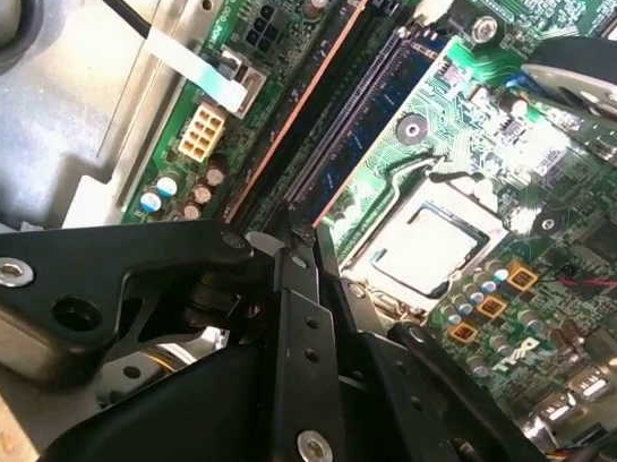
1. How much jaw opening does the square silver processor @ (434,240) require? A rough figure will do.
54 mm.
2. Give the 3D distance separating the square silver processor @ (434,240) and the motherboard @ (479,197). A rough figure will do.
25 mm.
